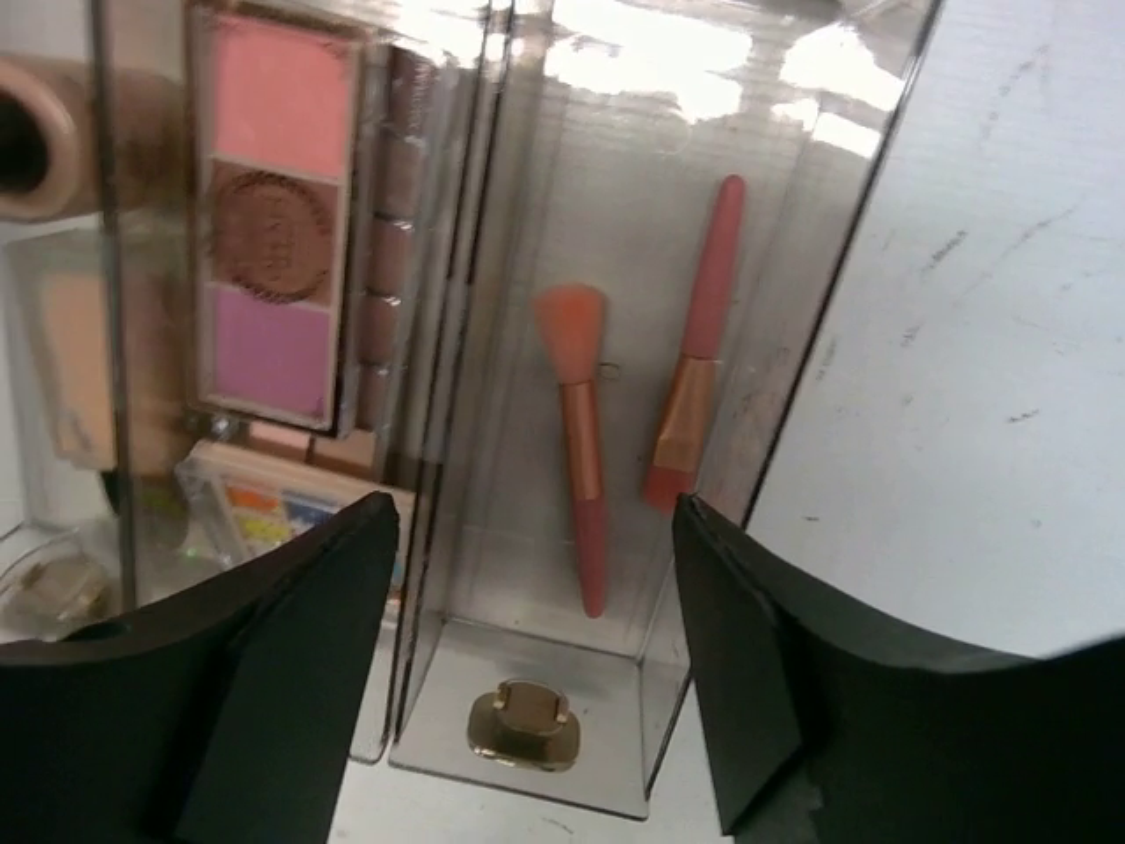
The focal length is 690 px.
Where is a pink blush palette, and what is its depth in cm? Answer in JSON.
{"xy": [283, 148], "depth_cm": 16.5}
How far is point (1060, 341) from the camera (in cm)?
20.3
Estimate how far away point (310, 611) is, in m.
0.099
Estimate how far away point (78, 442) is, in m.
0.204
